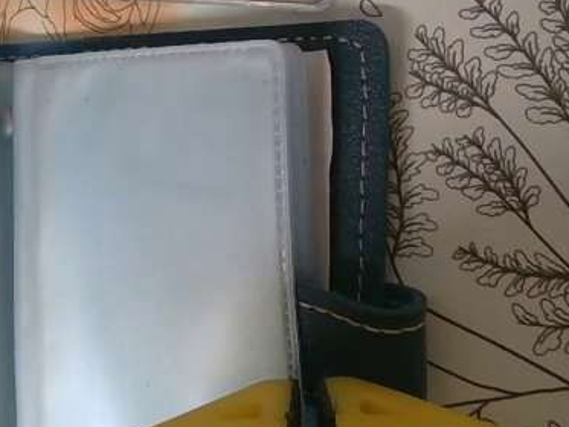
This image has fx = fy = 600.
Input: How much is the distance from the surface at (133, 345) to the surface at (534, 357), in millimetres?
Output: Roughly 64 millimetres.
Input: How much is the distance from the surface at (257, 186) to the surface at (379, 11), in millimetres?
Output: Roughly 34 millimetres.
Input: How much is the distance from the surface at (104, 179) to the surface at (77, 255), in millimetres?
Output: Roughly 15 millimetres.
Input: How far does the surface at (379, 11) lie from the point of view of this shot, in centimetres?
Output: Roughly 9.3 centimetres.
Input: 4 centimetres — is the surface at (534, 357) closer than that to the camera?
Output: No.
